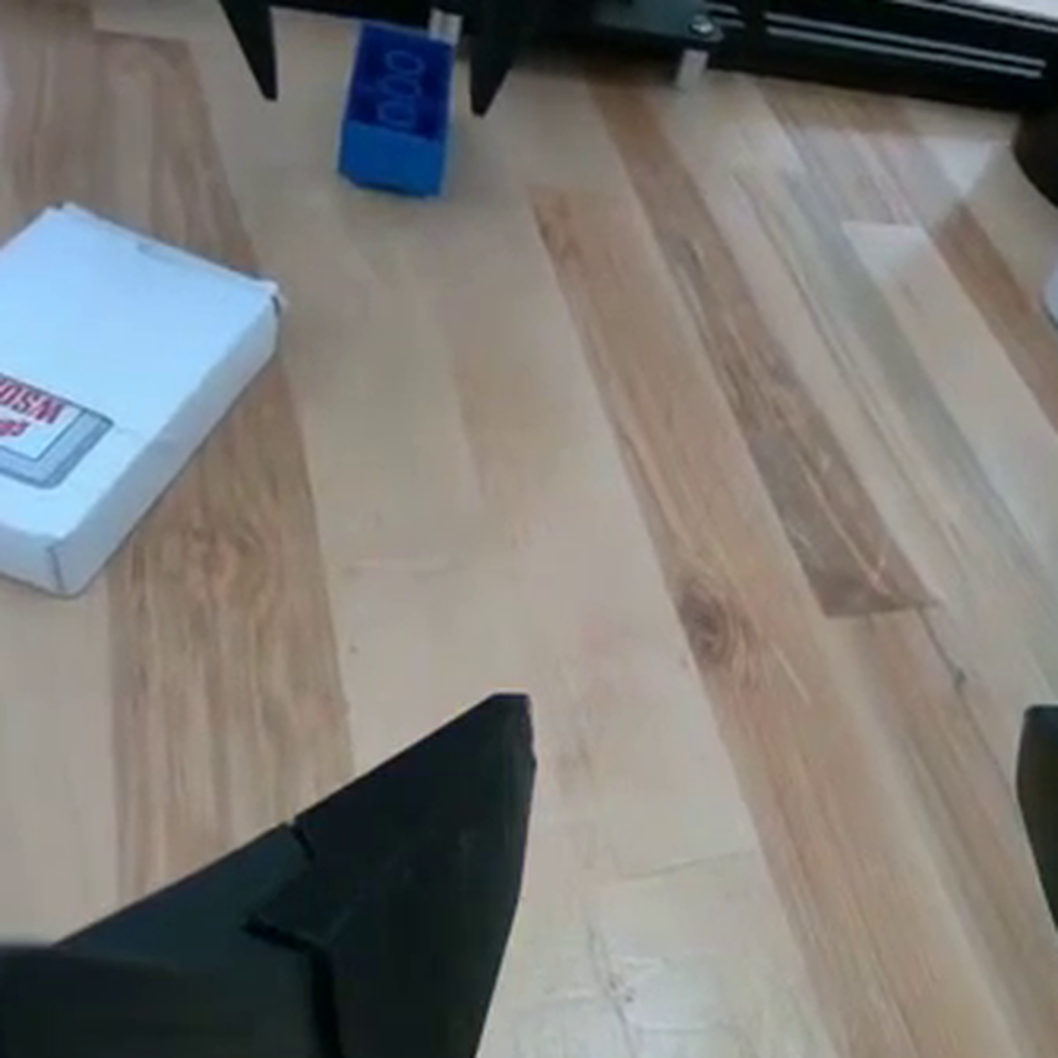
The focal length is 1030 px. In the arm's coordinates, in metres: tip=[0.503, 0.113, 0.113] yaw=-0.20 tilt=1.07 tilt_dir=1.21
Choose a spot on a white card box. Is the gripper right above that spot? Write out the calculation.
White card box: at (30, 393)
Where the gripper would land: (556, 1050)
Offset right in the image ~ -0.136 m
Offset up in the image ~ 0.120 m
Image right, in the arm's axes = (cos(yaw), sin(yaw)) = (cos(-0.20), sin(-0.20)) = (0.980, -0.199)
Image up, in the arm's axes = (-sin(yaw), cos(yaw)) = (0.199, 0.980)
Move = offset right * image right + offset up * image up = -0.136 * (0.980, -0.199) + 0.120 * (0.199, 0.980) = (-0.109, 0.145) m
New position = tip + move = (0.503, 0.113) + (-0.109, 0.145) = (0.394, 0.258) m
Length of the move = sqrt((-0.109)**2 + 0.145**2) = 0.181 m
Lined up (within 0.02 m)? 0.181 >= 0.02, so no
